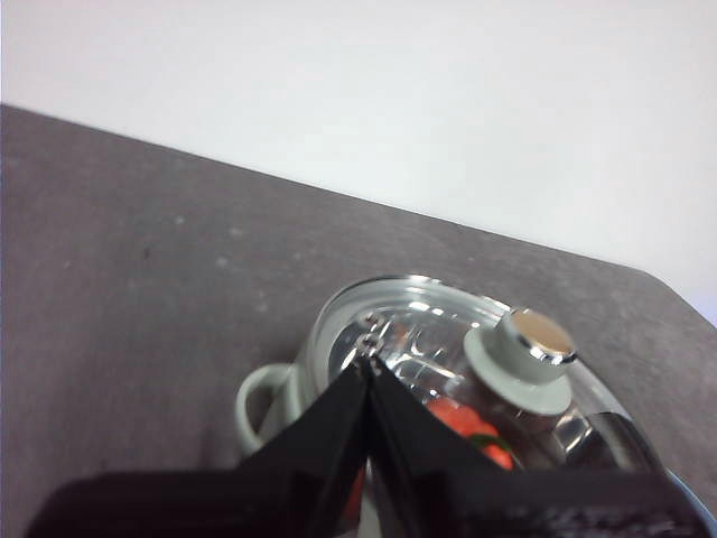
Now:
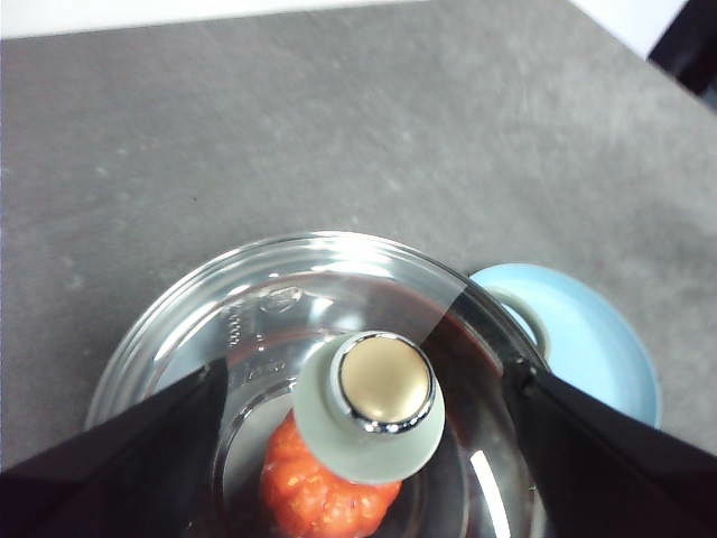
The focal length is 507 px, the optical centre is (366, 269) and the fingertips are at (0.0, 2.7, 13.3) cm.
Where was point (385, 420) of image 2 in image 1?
[550, 353]
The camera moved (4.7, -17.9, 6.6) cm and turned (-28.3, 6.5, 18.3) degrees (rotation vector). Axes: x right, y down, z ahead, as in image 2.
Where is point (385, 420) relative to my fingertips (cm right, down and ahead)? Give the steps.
Same point in image 1: (550, 353)
Lens distortion: small
Without the rotation = (550, 353) rotated by (28.3, -6.5, -18.3) degrees = (473, 44)
Disparity in y = 44 - 420 = -376 px
Pixels from centre = 44 - 269 = -225 px
Depth = (focal length * move down - pixels from centre * move ahead) / disparity = (507 * (-17.9) - (-225) * 6.6) / (-376) = (-9075.3 - (-1485)) / (-376) = -7590.3 / (-376) = 20.2 cm
Right of the camera = (x - centre x) * depth / focal length = (385 - 366) * 20.2 / 507 = 0.8 cm
Down from the camera = (y - centre y) * depth / focal length = (420 - 269) * 20.2 / 507 = 6.0 cm
Offset = (right, down, depth) - fingertips = (0.8, 6.0, 20.2) - (0.0, 2.7, 13.3) = (0.8, 3.3, 6.9) cm
Between the fingers? no
